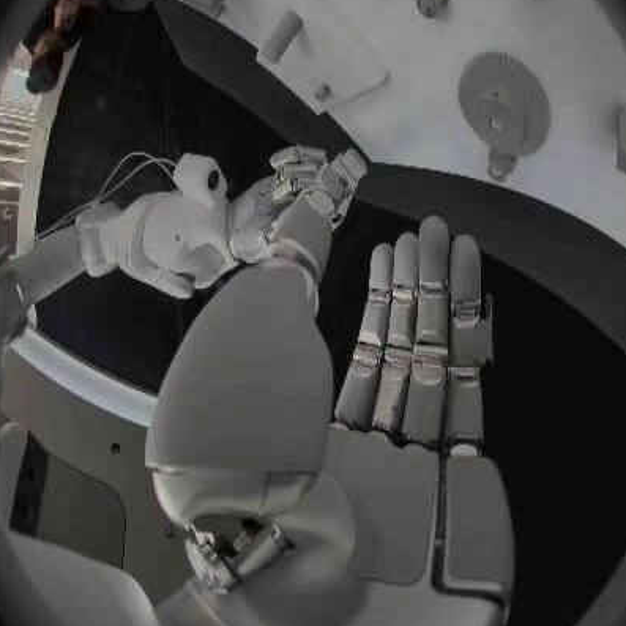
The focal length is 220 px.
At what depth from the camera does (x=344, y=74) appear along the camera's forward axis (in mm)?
156

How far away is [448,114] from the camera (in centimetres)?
12.9

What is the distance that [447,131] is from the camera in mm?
150

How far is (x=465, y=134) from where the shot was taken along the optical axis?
0.439 ft

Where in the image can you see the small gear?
(502, 104)

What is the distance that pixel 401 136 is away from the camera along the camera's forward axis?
213 millimetres

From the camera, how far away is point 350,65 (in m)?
0.140

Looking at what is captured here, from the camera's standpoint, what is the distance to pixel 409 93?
14.0cm
